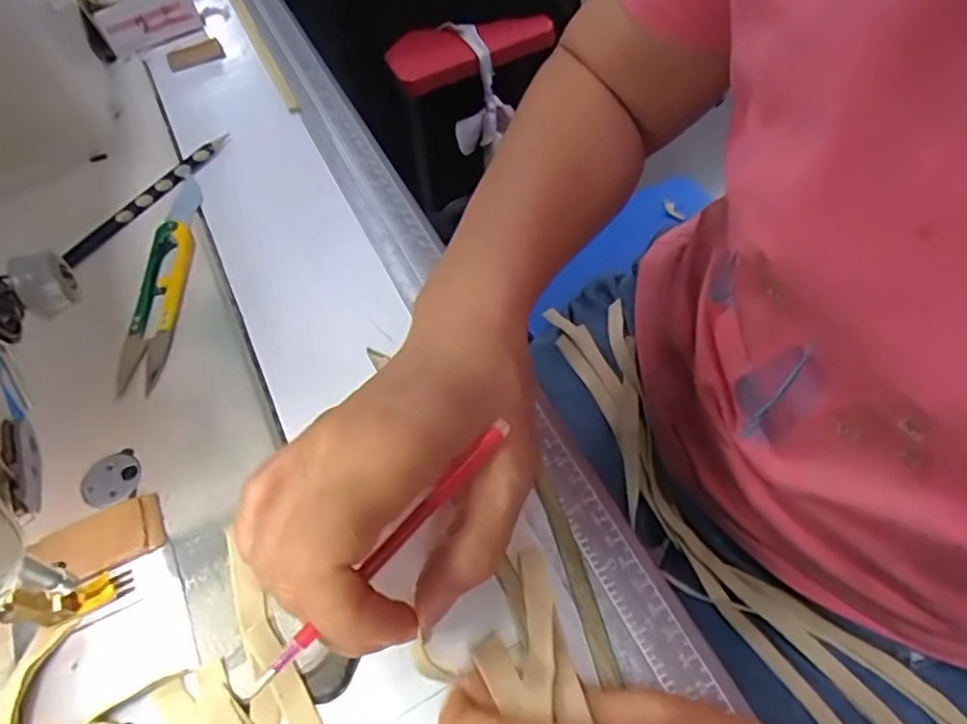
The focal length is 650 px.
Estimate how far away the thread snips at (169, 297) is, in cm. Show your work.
Edges: (183, 183), (122, 396)
True size ≈ 11.6 cm
Apparent size = √((183 - 122)² + (396 - 183)²) = 222 px
Depth = focal length · true size / apparent size = 650 · 11.6 / 222 = 34.0 cm
